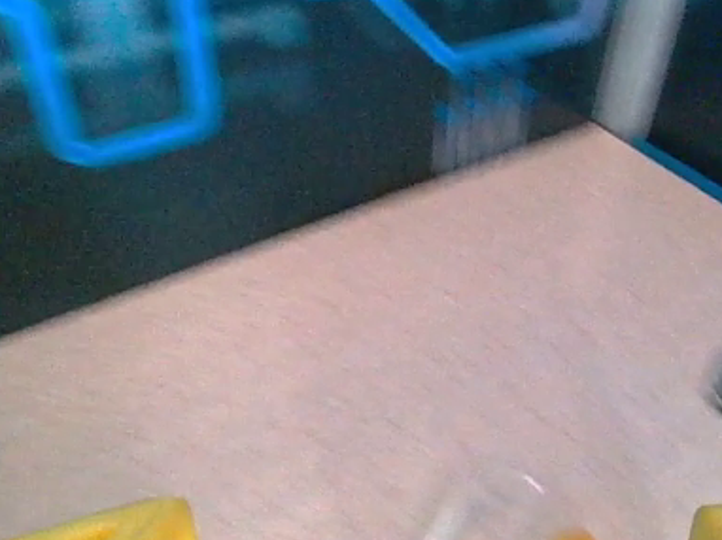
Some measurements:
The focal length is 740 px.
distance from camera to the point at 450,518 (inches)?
20.8 in
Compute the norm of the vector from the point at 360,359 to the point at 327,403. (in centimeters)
5.4 cm
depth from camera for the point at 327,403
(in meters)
0.610 m
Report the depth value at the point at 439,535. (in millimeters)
519 mm
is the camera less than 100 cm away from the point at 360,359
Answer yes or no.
yes
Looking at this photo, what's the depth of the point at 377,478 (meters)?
0.555 m
